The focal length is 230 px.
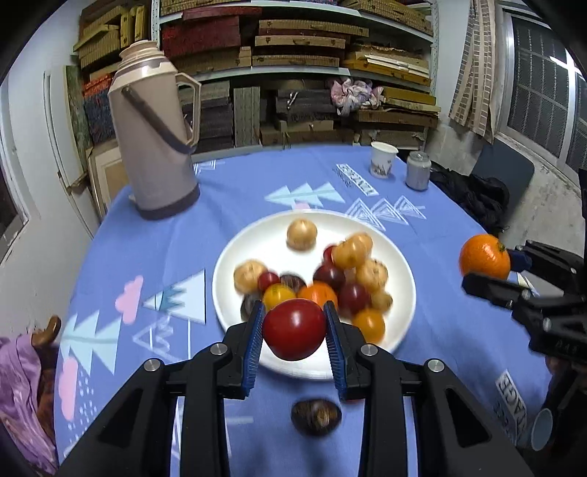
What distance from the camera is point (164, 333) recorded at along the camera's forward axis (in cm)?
24.2

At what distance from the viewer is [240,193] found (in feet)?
1.570

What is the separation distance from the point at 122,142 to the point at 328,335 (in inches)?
18.39

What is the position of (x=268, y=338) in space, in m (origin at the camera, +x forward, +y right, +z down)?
(0.102, -0.012, 0.042)

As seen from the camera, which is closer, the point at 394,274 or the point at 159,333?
the point at 159,333

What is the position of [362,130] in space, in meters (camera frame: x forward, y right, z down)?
(1.288, 0.446, -0.787)

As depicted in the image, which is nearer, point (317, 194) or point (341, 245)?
point (341, 245)

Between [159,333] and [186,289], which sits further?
[186,289]

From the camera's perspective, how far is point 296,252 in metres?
0.338

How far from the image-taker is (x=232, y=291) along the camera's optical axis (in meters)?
0.275

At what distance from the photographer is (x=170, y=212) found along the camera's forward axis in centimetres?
42.2

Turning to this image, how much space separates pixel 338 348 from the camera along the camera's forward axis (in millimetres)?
82

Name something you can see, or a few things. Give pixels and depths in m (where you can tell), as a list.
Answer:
- paper cup (382, 160): 0.513 m
- white plate (235, 264)
- dark brown fruit (316, 417): 0.162 m
- small can (417, 171): 0.474 m
- blue patterned tablecloth (147, 257): 0.339 m
- red tomato (294, 329): 0.098 m

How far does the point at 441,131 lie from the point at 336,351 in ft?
6.355

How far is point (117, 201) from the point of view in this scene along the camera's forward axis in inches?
18.59

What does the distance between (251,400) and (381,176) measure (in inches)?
22.39

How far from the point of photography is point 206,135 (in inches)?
46.95

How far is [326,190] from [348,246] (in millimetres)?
258
